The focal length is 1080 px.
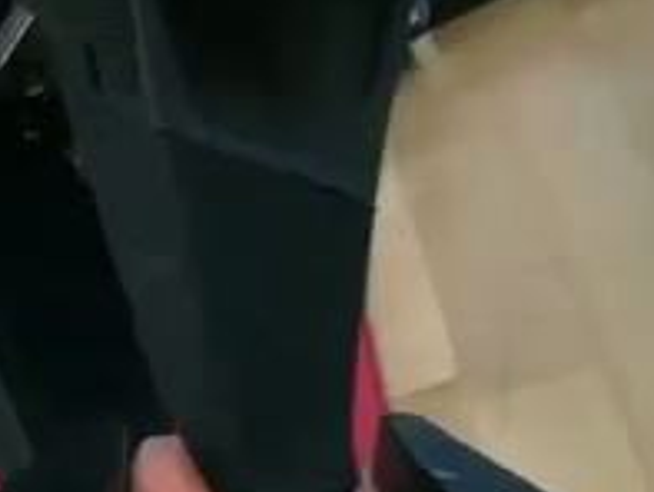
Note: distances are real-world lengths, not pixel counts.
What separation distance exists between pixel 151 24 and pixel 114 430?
3.9 centimetres

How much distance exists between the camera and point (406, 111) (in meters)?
0.514

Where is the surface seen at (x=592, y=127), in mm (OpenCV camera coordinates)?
(107, -48, 467)

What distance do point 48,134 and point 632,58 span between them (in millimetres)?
370

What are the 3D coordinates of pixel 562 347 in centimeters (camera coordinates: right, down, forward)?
(8.4, 3.8, 41.2)

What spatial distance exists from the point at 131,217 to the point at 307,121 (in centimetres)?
2.0

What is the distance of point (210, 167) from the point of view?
100 mm

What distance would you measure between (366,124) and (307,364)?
0.028 meters

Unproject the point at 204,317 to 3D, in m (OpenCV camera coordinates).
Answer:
(-0.011, 0.006, 0.096)

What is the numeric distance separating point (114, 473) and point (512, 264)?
0.366m

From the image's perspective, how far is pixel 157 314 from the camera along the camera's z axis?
3.90 inches

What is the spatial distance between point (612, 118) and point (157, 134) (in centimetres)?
39.3

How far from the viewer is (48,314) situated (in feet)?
0.448

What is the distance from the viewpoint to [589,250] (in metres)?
0.433

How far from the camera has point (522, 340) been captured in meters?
0.420

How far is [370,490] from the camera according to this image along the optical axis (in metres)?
0.101

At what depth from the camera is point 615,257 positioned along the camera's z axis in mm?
426

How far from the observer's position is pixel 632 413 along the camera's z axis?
387 millimetres
